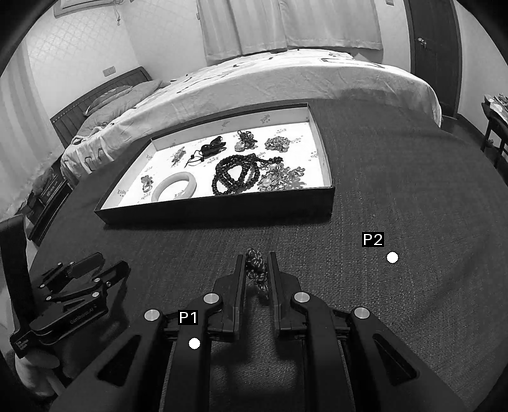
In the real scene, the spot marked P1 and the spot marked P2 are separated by 15.2 cm, point to point.
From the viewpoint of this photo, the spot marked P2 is 12.7 cm away.
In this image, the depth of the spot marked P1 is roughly 5.0 cm.
